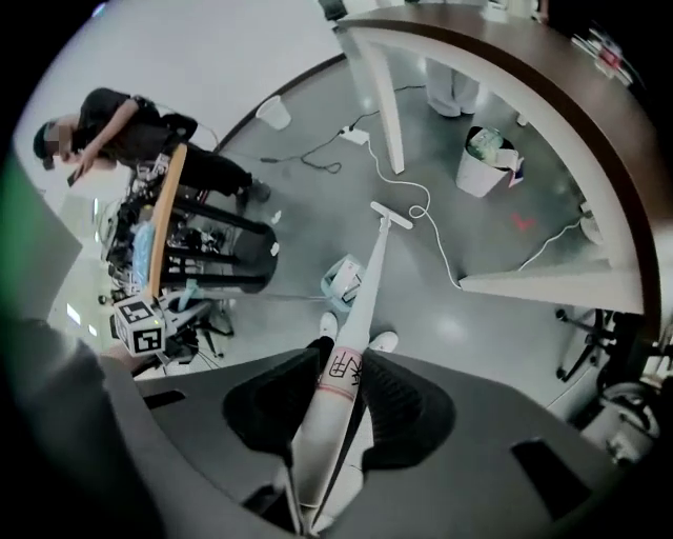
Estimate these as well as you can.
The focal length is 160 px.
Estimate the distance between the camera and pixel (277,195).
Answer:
116.4 cm.
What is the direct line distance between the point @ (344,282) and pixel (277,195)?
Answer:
90.5 cm.
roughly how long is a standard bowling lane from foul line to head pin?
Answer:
about 60 feet, or 18 metres
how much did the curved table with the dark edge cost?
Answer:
can't tell from the photo
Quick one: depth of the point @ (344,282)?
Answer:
86.5 cm.
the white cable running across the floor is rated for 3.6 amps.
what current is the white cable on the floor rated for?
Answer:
it's rated for 3.6 amps.
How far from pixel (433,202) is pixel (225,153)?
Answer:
272.6 cm.
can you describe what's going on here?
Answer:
a gripper is holding a long white pole with a flat crosspiece at the far end, pointed at a grey floor. there's a curved table on the right with bins and cables around it, and a person in black stands by a cluttered wooden-topped table on the left. the wide round lens makes everything look bent.
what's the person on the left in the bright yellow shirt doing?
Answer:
their shirt is actually black, and they're looking down at something in their hands
